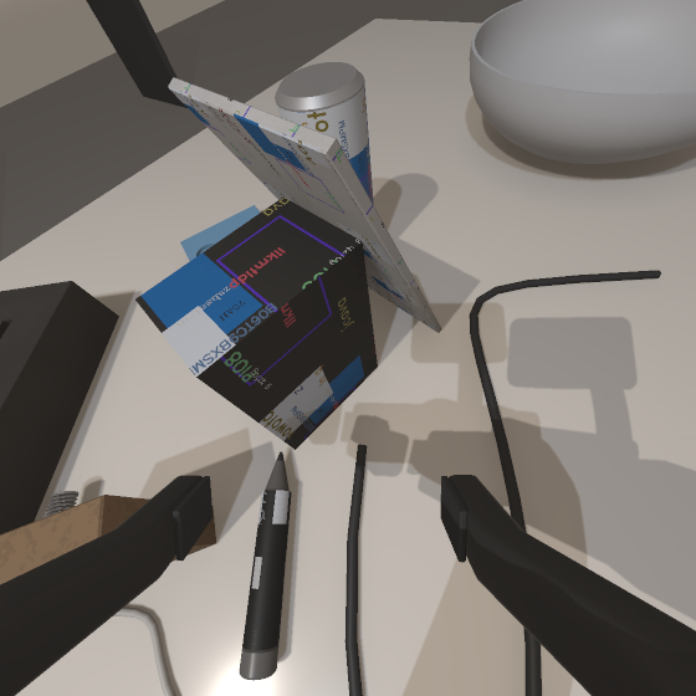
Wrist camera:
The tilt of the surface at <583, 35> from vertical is 33°.
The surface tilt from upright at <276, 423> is 0°.
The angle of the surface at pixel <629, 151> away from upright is 39°.
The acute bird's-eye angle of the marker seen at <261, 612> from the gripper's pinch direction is 90°.
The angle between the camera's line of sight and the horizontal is 59°.
